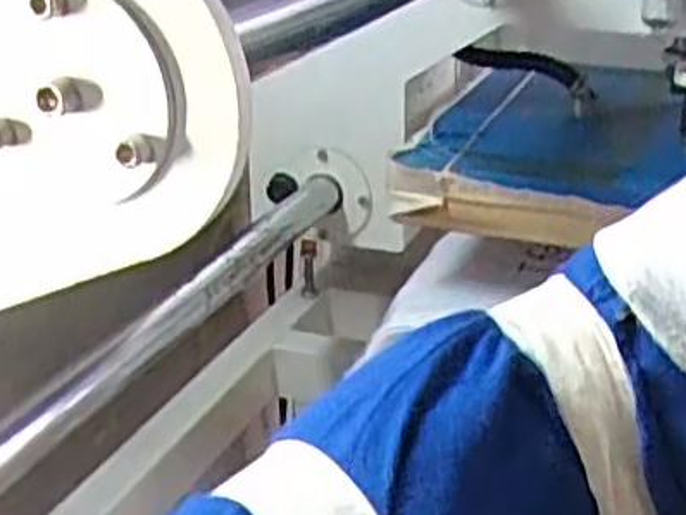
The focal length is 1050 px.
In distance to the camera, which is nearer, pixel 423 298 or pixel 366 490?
pixel 366 490

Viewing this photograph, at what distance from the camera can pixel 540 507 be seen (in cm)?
18.8

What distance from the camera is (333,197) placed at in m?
1.005

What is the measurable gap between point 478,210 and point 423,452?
0.652m

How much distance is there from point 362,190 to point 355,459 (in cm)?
82.6

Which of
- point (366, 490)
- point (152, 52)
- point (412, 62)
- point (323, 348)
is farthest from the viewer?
point (323, 348)

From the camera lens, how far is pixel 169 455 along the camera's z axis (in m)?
0.926

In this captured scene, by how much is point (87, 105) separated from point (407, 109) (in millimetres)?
631

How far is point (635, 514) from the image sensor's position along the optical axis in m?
0.195

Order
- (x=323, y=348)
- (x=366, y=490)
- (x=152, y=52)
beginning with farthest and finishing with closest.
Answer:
(x=323, y=348) → (x=152, y=52) → (x=366, y=490)

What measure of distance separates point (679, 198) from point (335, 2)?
33.6 cm

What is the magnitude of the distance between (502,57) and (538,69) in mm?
50

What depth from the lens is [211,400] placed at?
1005mm

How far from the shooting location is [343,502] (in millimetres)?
190

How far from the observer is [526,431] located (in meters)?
0.190

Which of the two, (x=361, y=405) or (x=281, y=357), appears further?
(x=281, y=357)

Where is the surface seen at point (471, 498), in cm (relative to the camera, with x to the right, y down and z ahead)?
(2.3, 4.2, 18.4)

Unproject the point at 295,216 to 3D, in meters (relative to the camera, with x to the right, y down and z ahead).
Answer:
(-0.043, -0.038, 0.960)

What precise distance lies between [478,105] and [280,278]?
1.036ft

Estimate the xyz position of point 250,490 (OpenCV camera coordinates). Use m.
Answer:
(-0.017, 0.043, 0.198)

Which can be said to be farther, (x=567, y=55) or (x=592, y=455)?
(x=567, y=55)

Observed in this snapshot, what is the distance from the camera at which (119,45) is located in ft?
1.139

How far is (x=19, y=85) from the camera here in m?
0.366
